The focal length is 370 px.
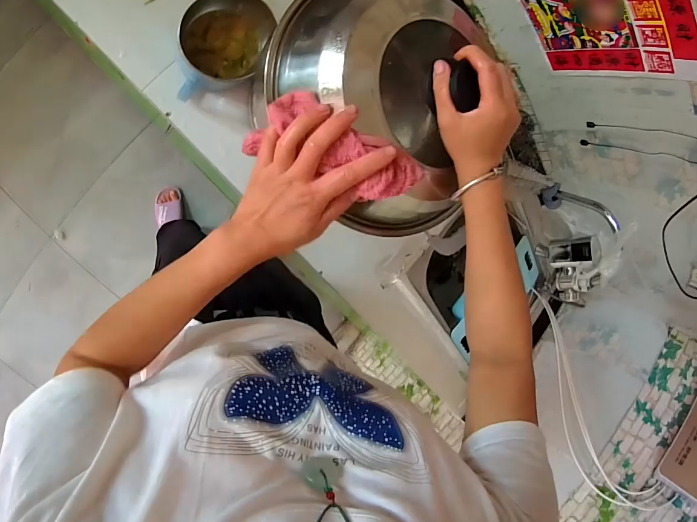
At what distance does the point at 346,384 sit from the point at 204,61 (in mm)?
445

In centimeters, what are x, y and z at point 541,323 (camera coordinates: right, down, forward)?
(64.7, 20.7, 111.0)

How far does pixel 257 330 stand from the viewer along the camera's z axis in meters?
0.413

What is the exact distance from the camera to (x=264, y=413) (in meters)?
0.249

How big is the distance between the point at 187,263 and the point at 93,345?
0.399 feet

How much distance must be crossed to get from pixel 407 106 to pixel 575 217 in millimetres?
449

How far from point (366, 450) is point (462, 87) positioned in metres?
0.310

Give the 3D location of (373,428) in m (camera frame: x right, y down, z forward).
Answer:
(0.023, 0.130, 0.271)

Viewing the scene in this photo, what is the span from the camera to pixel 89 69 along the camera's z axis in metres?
0.890

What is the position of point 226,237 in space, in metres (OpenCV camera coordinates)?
(-0.110, -0.021, 0.325)

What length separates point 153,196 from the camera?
1.126m

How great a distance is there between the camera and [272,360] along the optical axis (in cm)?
31.2

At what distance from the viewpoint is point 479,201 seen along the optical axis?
1.147ft

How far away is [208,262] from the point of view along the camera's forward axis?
316 mm

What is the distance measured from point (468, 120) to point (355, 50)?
0.394 feet

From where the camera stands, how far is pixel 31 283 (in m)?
1.012

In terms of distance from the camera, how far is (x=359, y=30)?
292 mm
